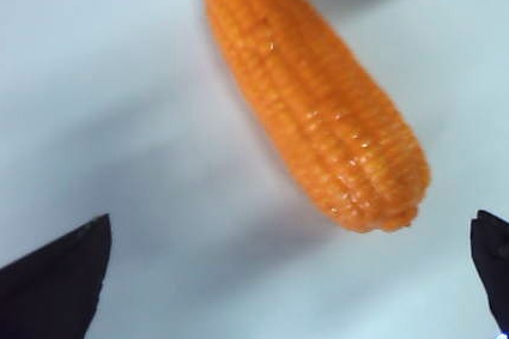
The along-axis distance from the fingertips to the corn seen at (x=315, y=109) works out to 2.9 inches.
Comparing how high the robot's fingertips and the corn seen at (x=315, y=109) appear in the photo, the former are lower.
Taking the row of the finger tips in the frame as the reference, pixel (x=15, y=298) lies below it.
